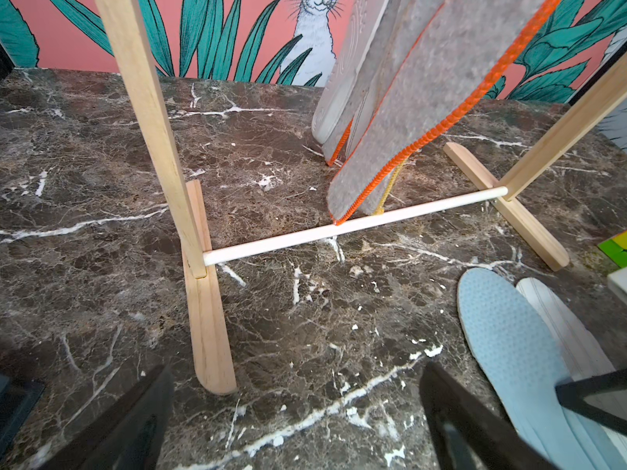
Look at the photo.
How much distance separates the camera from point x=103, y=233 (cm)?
approximately 26.8 centimeters
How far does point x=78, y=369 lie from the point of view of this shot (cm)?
approximately 20.3 centimeters
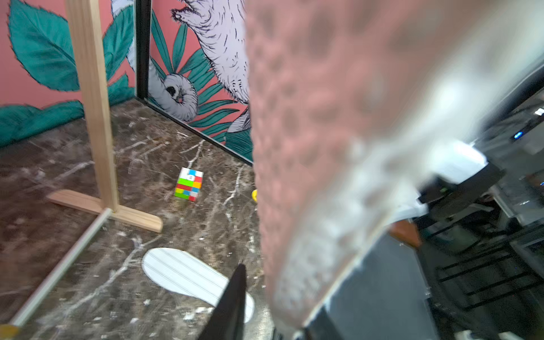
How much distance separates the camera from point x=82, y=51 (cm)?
approximately 22.9 centimeters
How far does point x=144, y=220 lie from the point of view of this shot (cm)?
approximately 43.9 centimeters
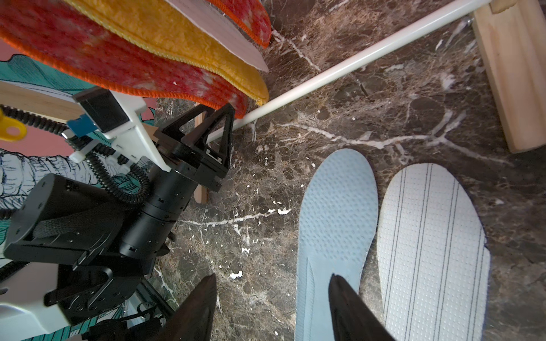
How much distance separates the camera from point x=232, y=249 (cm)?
approximately 32.2 centimeters
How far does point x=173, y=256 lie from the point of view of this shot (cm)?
approximately 44.9 centimeters
